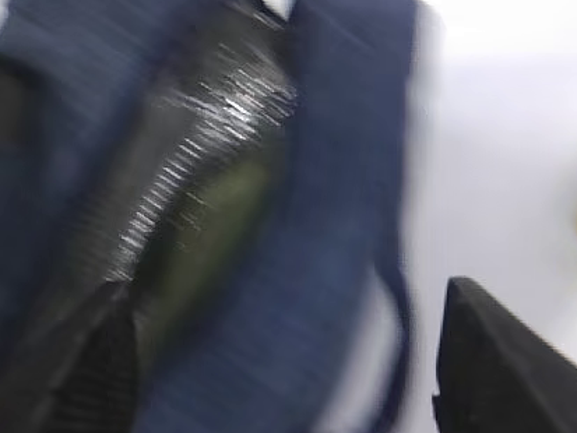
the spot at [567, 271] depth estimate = 388 millimetres
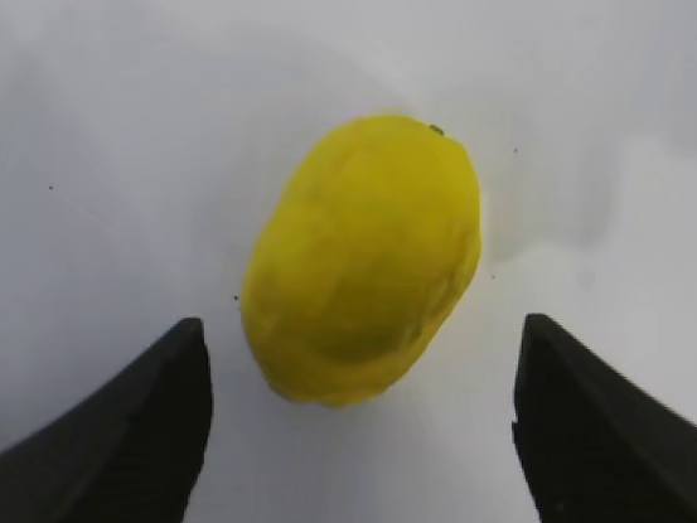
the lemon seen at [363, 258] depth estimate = 123 millimetres
